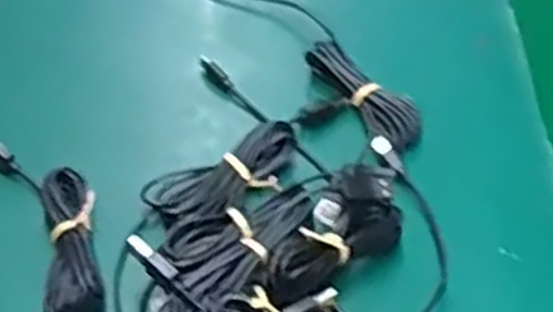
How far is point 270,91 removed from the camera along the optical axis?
1.799ft

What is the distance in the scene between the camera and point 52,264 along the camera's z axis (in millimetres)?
458

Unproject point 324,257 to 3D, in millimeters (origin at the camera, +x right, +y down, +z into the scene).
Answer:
(24, 51, 446)

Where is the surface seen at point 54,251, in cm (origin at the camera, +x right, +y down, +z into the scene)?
(-11.4, 4.9, 46.1)

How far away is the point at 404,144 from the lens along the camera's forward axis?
528 mm

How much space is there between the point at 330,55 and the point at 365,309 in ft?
0.536

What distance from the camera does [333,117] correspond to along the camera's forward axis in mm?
537

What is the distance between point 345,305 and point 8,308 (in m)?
0.174

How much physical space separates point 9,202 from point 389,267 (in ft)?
0.689

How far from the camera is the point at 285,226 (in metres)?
0.453

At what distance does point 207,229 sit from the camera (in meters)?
0.468

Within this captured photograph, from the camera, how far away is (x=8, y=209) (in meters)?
0.486

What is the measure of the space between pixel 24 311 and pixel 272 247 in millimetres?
129

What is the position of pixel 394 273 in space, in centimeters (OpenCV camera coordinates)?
(6.4, 6.4, 48.2)

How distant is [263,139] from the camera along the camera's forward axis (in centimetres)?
50.2

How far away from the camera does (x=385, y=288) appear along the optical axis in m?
0.481
